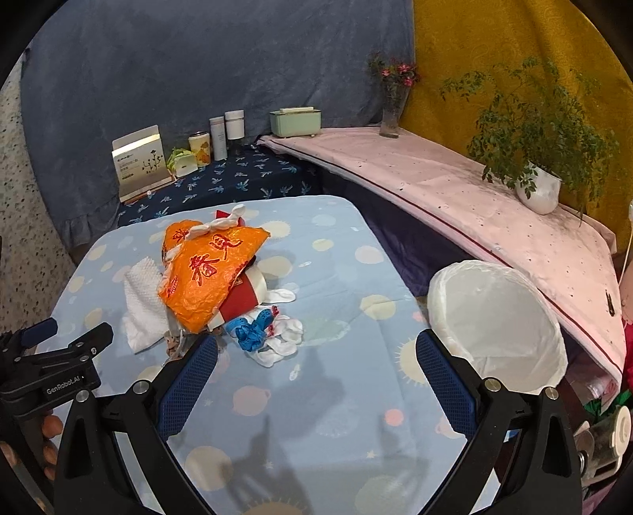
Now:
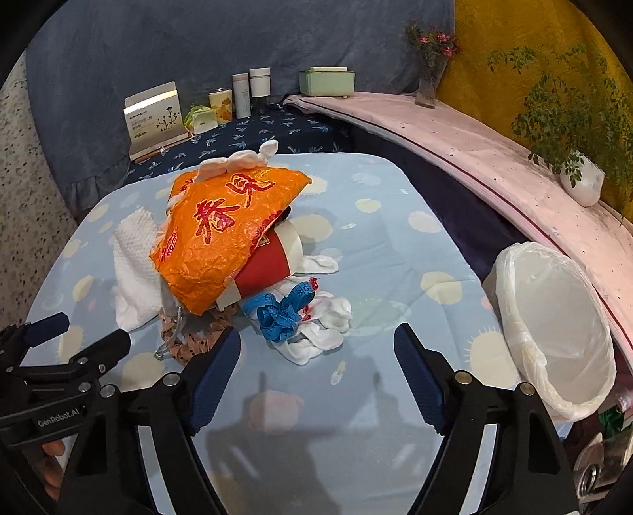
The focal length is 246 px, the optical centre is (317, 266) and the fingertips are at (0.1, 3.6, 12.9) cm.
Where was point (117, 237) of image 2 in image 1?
[129, 279]
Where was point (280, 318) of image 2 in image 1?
[251, 334]
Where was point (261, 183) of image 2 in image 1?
[233, 241]
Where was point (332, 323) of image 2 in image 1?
[289, 337]
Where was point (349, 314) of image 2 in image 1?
[301, 331]
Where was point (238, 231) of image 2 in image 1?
[219, 276]
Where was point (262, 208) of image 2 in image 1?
[234, 260]
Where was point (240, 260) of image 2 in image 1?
[222, 296]
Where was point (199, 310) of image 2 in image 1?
[197, 330]
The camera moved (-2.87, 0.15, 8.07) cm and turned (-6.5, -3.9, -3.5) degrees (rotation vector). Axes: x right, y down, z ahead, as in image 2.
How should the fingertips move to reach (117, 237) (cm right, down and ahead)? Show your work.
In image 1: (129, 279)
Lens distortion: significant, but it mostly cancels in the depth
Corrected for the turn = (129, 279) rotated by (6.5, 3.9, 3.5) degrees = (154, 241)
Shift in x = 154 - 117 = 37 px
Pixels from centre = 154 - 317 = -163 px
Depth = (focal length × move right - pixels from centre × move ahead) / shift = (246 × (-2.87) - (-163) × 8.07) / 37 = (-706.02 - (-1315.41)) / 37 = 609.39 / 37 = 16.5 cm
Right of the camera ≈ -18.0 cm
Down from the camera ≈ -2.6 cm
Offset = (right, down, depth) - fingertips = (-18.0, -2.6, 16.5) - (0.1, 3.6, 12.9) = (-18.1, -6.2, 3.6) cm
If I closed now, would that point be between the fingertips? no
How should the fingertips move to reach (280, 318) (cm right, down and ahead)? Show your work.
In image 1: (251, 334)
Lens distortion: too large to triangulate
Depth ≈ 16.9 cm
Right of the camera = (x - centre x) × depth / focal length = (280 - 317) × 16.9 / 246 = -2.5 cm
Down from the camera = (y - centre y) × depth / focal length = (318 - 266) × 16.9 / 246 = 3.6 cm
Offset = (right, down, depth) - fingertips = (-2.5, 3.6, 16.9) - (0.1, 3.6, 12.9) = (-2.6, 0.0, 4.0) cm
If I closed now, would that point be between the fingertips? no
